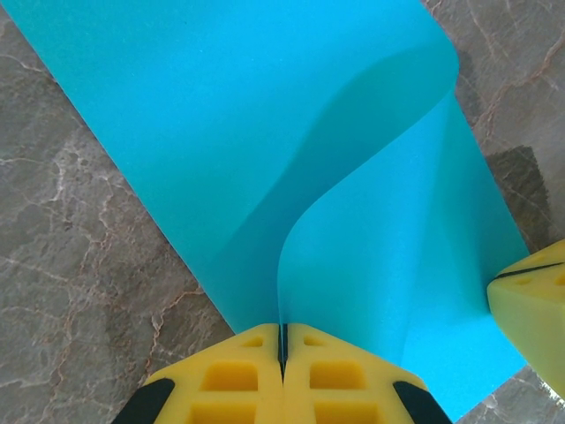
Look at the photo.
Which of the point at (x=525, y=375) and the point at (x=283, y=200) is at the front, depth-wise?

the point at (x=283, y=200)

Depth estimate for the point at (x=234, y=272), please.

0.10 m

How much more depth does the point at (x=320, y=212) have than the point at (x=344, y=344)?

0.02 m

How far into the scene is the point at (x=530, y=113), counting from the camera?

0.11 m

How long would a straight line from the point at (x=525, y=375) to the point at (x=457, y=360) be?

0.03 m

Camera distance of the point at (x=457, y=360)?

0.11 m

